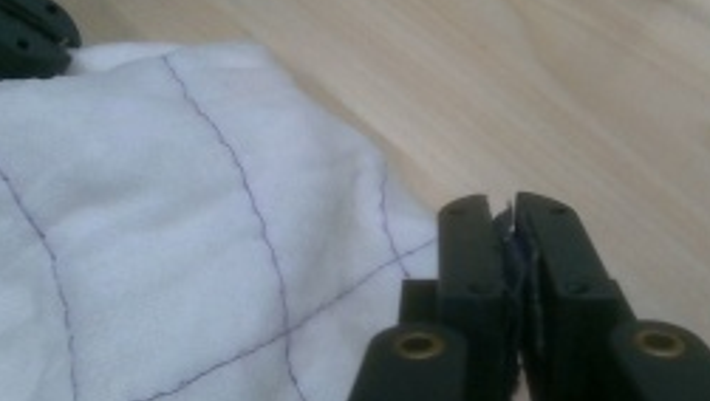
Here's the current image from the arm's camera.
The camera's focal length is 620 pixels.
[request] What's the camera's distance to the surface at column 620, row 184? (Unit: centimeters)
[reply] Around 16.4 centimeters.
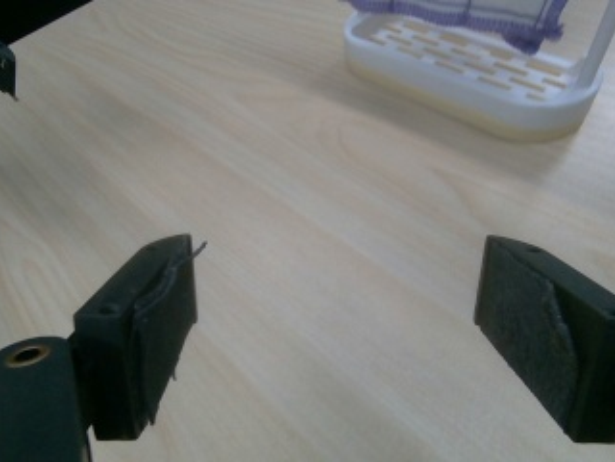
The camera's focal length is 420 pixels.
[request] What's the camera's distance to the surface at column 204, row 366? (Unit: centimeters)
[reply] Around 18.7 centimeters.
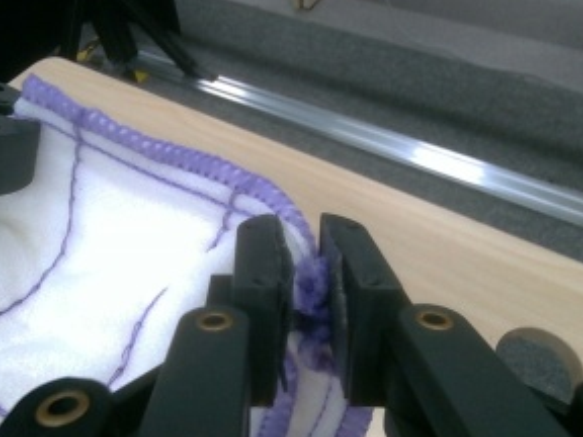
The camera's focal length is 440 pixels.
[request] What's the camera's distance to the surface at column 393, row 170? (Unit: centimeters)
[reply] Around 115.7 centimeters.
